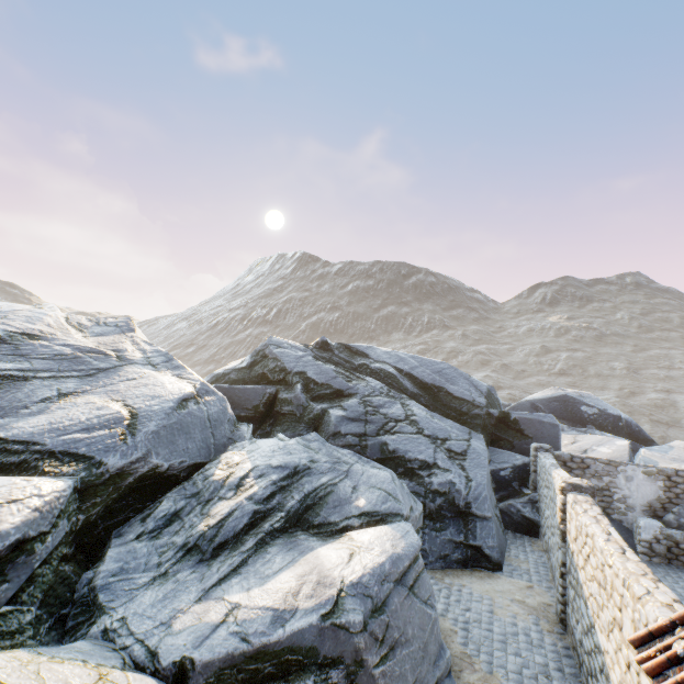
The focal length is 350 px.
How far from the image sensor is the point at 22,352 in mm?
9484

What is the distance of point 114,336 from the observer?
41.8ft

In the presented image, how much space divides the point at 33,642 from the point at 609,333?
9241cm

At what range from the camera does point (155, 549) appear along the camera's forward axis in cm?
667

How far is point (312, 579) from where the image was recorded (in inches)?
222

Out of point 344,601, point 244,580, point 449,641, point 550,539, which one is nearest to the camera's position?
point 344,601

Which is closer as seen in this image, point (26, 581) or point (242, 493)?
point (26, 581)

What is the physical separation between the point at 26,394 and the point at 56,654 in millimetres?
6338

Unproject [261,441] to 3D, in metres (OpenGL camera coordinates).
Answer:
(-2.33, -2.94, -10.24)

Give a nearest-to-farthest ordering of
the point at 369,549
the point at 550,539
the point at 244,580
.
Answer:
the point at 244,580
the point at 369,549
the point at 550,539

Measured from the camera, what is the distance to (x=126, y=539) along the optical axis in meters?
6.93

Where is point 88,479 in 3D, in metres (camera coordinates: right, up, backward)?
(-4.54, -2.48, -6.32)

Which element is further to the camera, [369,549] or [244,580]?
[369,549]

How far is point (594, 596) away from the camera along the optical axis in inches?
232

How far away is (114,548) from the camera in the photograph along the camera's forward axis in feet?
21.9

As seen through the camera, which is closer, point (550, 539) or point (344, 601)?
point (344, 601)

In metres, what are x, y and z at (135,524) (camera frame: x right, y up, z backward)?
(-4.28, -3.80, -7.30)

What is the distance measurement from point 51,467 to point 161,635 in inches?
137

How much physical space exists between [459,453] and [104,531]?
1047 cm

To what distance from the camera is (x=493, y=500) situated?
12.0 m

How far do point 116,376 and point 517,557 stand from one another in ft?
44.3

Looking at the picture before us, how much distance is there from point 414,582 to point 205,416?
22.0 ft

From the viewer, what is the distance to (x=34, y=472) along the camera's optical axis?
20.4 feet
